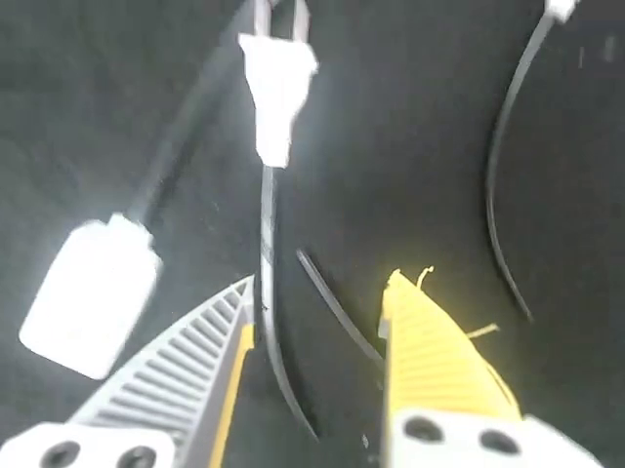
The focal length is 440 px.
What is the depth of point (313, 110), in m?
0.16
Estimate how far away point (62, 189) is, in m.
0.16
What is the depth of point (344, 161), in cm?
16.9
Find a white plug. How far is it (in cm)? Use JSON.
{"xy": [103, 273], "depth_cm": 16.1}
